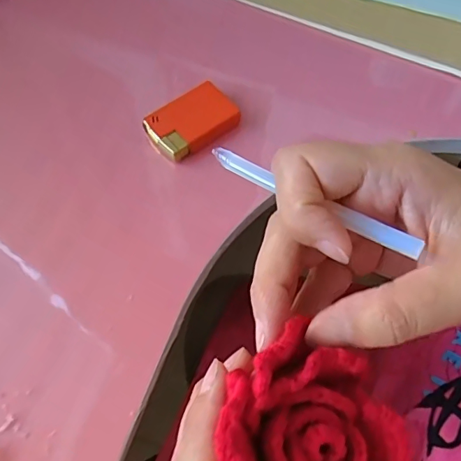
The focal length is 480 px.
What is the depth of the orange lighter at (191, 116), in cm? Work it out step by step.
Endpoints: (153, 144), (230, 99)
True size ≈ 6.1 cm
Size in the image = √((230 - 153)² + (144 - 99)²) = 89 px
Distance = focal length × true size / size in the image = 480 × 6.1 / 89 = 32.9 cm
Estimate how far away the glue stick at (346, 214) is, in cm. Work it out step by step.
Endpoints: (214, 155), (421, 251)
True size ≈ 8.9 cm
Size in the image = √((421 - 214)² + (251 - 155)²) = 228 px
Distance = focal length × true size / size in the image = 480 × 8.9 / 228 = 18.7 cm
